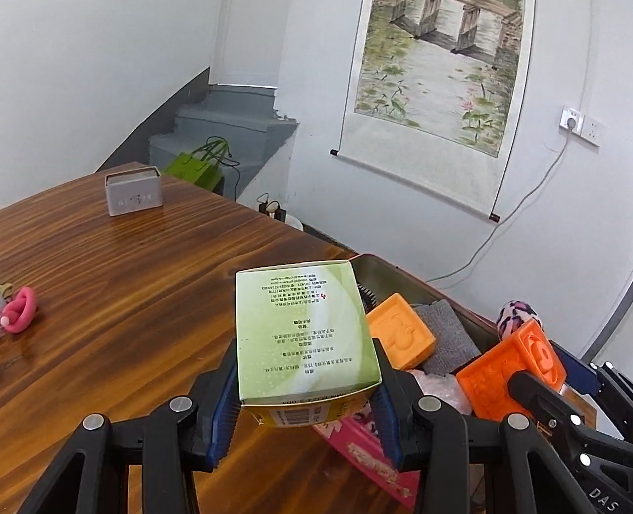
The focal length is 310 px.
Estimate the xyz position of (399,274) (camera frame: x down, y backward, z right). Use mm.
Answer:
(19, -332, 93)

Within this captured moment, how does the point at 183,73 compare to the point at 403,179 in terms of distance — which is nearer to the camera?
the point at 403,179

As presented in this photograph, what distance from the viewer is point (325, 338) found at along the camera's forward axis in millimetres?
92

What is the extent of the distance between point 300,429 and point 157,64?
6.936ft

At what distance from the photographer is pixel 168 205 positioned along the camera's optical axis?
51.5 cm

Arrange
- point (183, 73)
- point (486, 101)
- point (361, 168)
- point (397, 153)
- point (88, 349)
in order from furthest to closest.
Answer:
point (183, 73), point (361, 168), point (397, 153), point (486, 101), point (88, 349)

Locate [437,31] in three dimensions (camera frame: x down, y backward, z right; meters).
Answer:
(-0.866, -0.865, 0.468)

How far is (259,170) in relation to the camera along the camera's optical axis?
1.443 m

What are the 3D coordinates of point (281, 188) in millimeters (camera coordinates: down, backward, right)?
(-367, -1611, -186)

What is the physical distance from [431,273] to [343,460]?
1164 millimetres

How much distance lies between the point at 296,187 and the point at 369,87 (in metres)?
0.668

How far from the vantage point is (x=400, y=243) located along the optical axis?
1311 mm

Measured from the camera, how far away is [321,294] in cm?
10.3

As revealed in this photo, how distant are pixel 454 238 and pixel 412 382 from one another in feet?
3.866

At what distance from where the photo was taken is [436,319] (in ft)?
0.881

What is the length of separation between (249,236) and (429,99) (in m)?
0.962

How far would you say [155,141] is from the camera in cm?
168.9

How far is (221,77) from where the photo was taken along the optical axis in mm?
1783

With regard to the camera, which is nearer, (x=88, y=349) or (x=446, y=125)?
(x=88, y=349)

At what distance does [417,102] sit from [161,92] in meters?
1.586

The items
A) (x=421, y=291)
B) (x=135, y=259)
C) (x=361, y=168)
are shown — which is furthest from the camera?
(x=361, y=168)

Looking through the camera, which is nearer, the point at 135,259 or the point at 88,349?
the point at 88,349

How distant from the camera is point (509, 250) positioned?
1001 millimetres
